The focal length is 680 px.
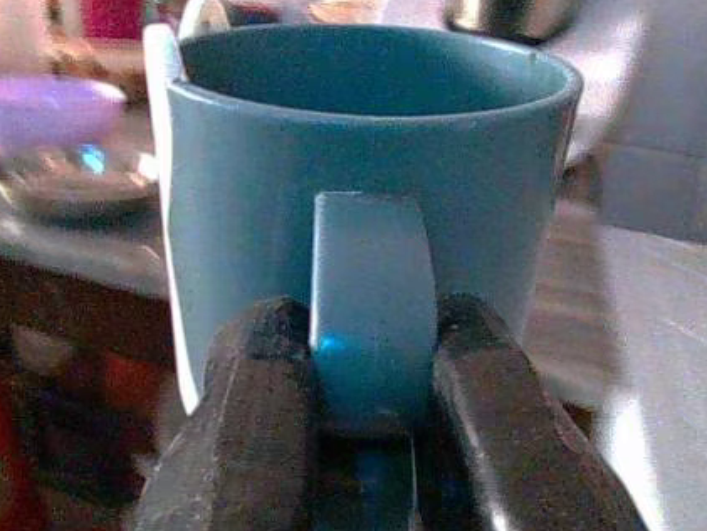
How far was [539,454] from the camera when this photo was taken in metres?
0.063

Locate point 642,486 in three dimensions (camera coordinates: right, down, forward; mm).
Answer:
(119, 91, 286)

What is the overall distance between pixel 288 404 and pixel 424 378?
0.017 meters

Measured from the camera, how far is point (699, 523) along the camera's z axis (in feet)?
0.879

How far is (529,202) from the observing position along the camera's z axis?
0.112 m

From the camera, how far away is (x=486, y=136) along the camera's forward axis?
0.312ft

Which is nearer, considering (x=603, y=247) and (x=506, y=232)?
(x=506, y=232)

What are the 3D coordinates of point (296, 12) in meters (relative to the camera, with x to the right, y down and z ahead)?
(-0.078, -0.343, 0.929)

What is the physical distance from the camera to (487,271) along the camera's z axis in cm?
11.4

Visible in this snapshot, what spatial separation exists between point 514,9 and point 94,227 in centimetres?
47.3

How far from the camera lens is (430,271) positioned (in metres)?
0.083

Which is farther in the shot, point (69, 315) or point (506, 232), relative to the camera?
point (69, 315)

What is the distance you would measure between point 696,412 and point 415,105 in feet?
0.865

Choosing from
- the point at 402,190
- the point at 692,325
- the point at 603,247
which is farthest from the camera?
the point at 603,247

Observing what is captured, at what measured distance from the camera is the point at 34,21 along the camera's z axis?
0.733 metres

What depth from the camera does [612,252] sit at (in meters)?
0.560

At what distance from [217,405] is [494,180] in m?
0.055

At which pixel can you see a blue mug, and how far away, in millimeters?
(360, 209), 89 millimeters
